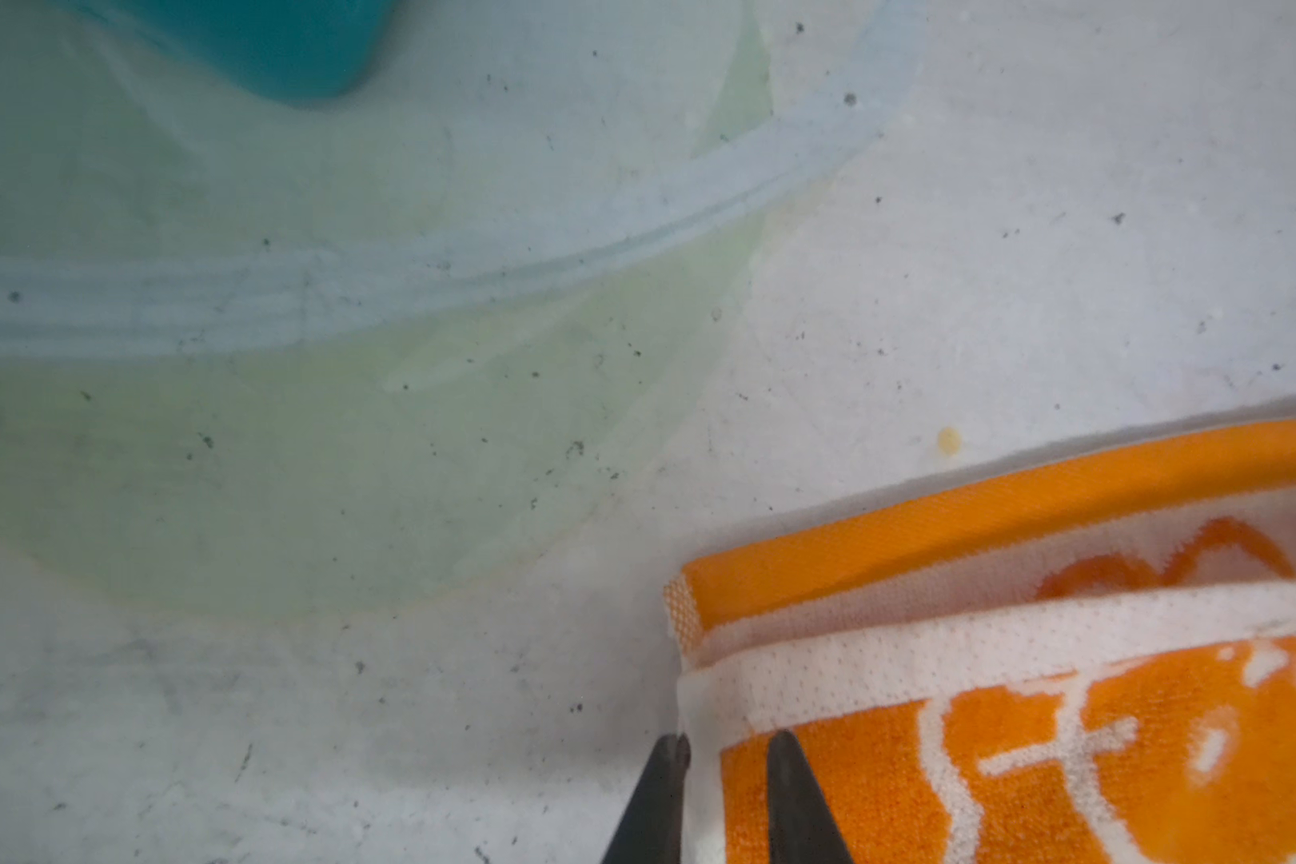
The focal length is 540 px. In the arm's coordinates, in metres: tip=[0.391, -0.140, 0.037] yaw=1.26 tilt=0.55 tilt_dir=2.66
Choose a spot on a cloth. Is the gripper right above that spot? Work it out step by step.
Cloth: at (1139, 681)
Going straight down, the gripper lands at: (715, 733)
Offset right in the image ≈ 0.097 m
Offset up in the image ≈ 0.006 m
Image right, in the arm's axes = (cos(yaw), sin(yaw)) = (cos(1.26), sin(1.26)) = (0.306, 0.952)
Image up, in the arm's axes = (-sin(yaw), cos(yaw)) = (-0.952, 0.306)
Move = offset right * image right + offset up * image up = 0.097 * (0.306, 0.952) + 0.006 * (-0.952, 0.306) = (0.024, 0.094) m
New position = tip + move = (0.391, -0.140) + (0.024, 0.094) = (0.415, -0.046) m
Length of the move = sqrt(0.024^2 + 0.094^2) = 0.097 m
Lined up (within 0.02 m)? 0.097 >= 0.02, so no
